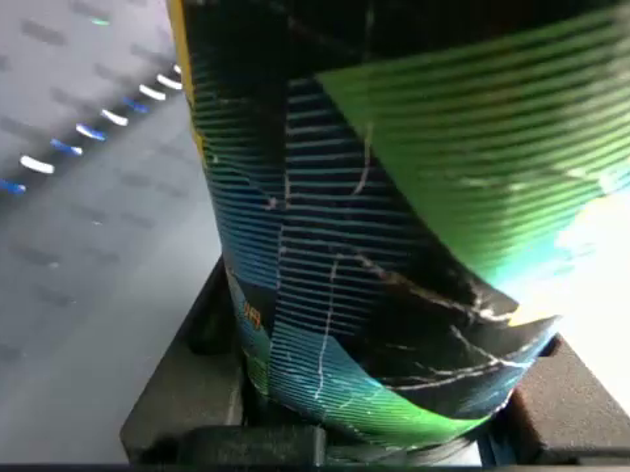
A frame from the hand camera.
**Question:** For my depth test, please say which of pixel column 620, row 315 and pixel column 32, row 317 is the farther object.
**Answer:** Pixel column 620, row 315

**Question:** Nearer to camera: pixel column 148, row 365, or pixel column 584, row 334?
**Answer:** Pixel column 148, row 365

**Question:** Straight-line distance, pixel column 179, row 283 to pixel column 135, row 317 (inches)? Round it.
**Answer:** 1 inch

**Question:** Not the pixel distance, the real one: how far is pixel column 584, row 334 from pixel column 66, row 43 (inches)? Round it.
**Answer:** 11 inches

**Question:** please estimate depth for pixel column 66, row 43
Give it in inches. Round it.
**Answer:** 7 inches

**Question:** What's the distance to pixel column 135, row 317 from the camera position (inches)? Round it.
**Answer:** 7 inches

